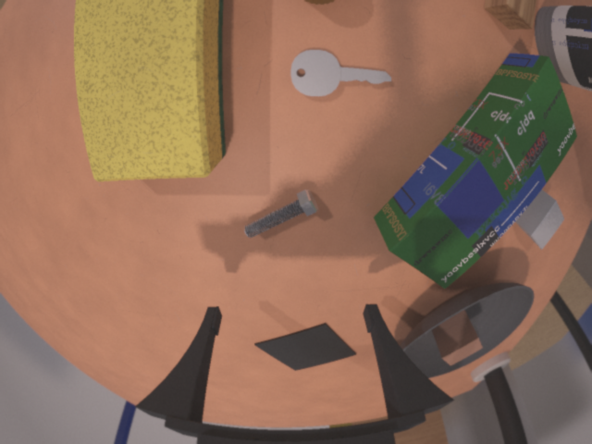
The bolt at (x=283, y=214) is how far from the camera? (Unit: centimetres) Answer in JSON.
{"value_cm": 12.6}
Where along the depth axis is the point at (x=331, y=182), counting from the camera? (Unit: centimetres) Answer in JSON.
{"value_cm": 12.6}
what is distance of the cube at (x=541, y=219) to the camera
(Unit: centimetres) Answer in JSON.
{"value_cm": 10.3}
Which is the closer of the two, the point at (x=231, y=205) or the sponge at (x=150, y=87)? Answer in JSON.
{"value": "sponge at (x=150, y=87)"}
